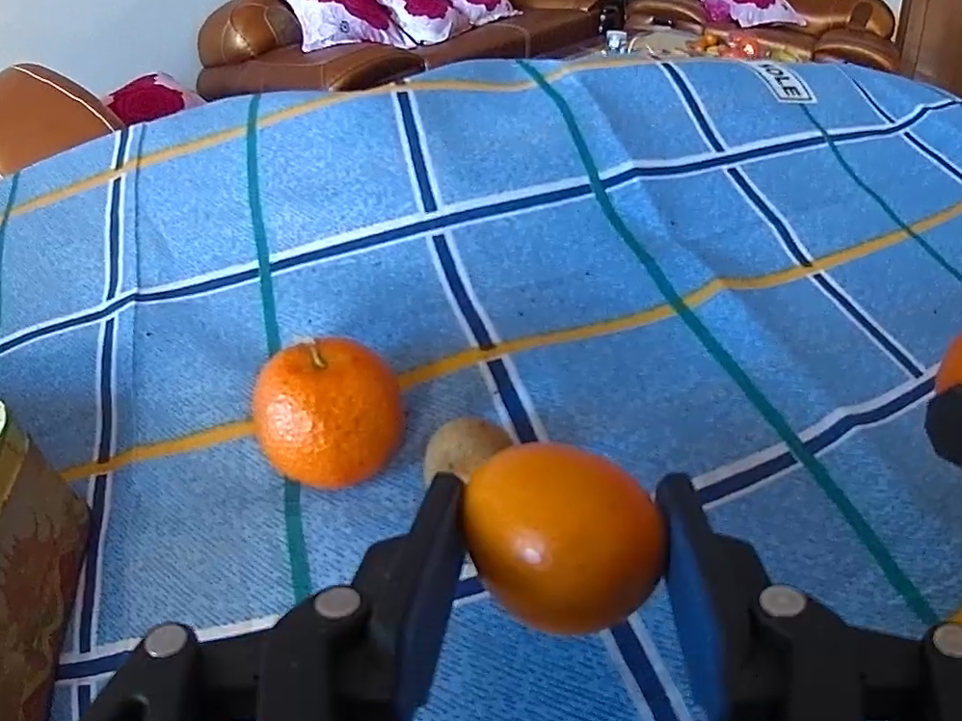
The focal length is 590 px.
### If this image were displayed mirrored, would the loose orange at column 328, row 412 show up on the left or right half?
right

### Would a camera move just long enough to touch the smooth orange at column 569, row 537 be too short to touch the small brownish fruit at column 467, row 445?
yes

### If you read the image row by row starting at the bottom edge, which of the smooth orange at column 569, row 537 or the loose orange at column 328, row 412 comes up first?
the smooth orange

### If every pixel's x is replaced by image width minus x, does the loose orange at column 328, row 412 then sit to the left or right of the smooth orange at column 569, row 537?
right

